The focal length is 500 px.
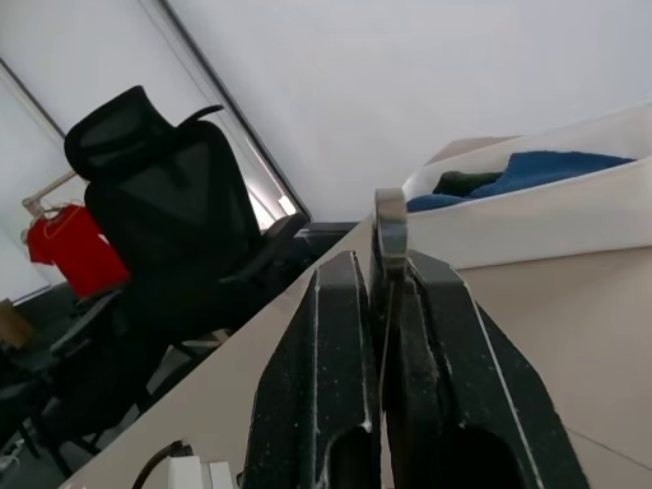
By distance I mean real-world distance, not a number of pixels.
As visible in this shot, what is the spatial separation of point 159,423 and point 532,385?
62.3 centimetres

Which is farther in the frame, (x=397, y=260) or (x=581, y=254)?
(x=581, y=254)

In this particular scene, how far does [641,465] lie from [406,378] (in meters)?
0.306

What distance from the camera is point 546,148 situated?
49.0 cm

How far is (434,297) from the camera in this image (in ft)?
0.243

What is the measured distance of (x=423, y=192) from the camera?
22.54 inches

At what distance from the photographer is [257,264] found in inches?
38.09

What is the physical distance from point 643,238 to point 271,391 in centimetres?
43.6

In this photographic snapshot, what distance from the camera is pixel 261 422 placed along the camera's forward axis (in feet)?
0.202

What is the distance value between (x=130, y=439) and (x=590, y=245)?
55.1cm

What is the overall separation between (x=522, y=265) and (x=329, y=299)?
17.75 inches

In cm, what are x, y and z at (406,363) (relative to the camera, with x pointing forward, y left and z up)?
(6.6, -1.0, -1.5)

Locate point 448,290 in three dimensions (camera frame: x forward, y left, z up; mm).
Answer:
(76, -18, -7)

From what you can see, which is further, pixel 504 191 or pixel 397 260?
pixel 504 191

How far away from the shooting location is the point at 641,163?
36.5cm

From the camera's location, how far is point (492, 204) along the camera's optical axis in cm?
43.7

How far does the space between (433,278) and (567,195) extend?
372 millimetres

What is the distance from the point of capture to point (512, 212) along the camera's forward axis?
17.13 inches

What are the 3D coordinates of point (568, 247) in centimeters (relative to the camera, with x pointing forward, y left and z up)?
(44.4, -21.4, -0.3)

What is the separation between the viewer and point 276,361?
7.0 centimetres
